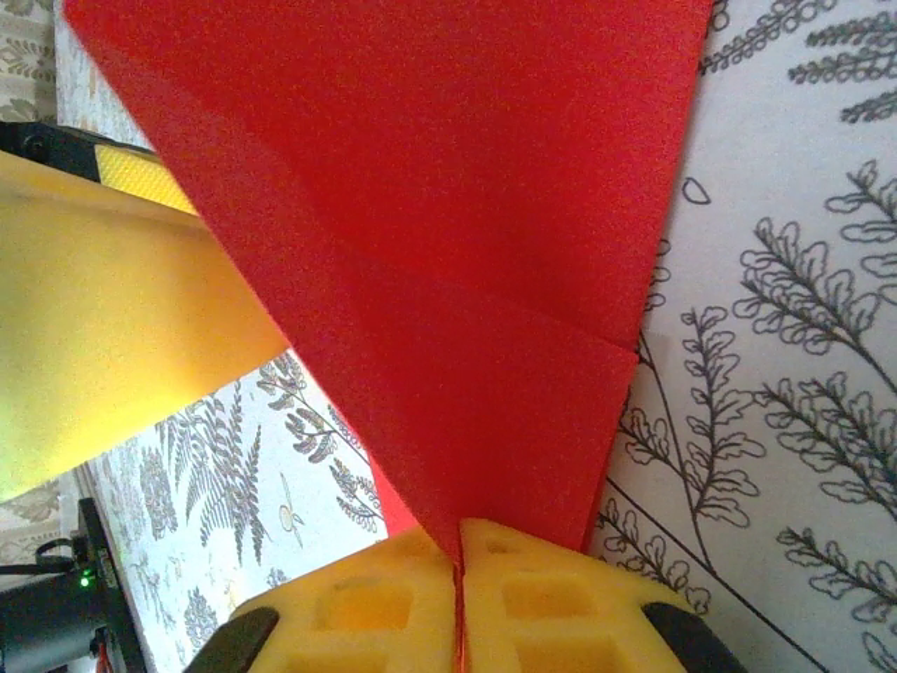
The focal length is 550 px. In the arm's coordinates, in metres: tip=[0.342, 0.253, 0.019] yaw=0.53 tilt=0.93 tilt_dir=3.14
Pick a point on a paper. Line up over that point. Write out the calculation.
Paper: pixel (484, 435)
Going straight down, the gripper lands at: (490, 533)
Error right in the picture ≈ 0.010 m
Error up in the picture ≈ 0.021 m
Picture right, in the arm's axes = (cos(yaw), sin(yaw)) = (cos(0.53), sin(0.53)) = (0.863, 0.506)
Picture up, in the arm's axes = (-sin(yaw), cos(yaw)) = (-0.506, 0.863)
Move = error right * picture right + error up * picture up = 0.010 * (0.863, 0.506) + 0.021 * (-0.506, 0.863) = (-0.002, 0.023) m
New position = tip + move = (0.342, 0.253) + (-0.002, 0.023) = (0.340, 0.276) m
Distance to move = sqrt((-0.002)^2 + 0.023^2) = 0.023 m
Lined up to begin with (within 0.02 m)? 0.023 >= 0.02, so no
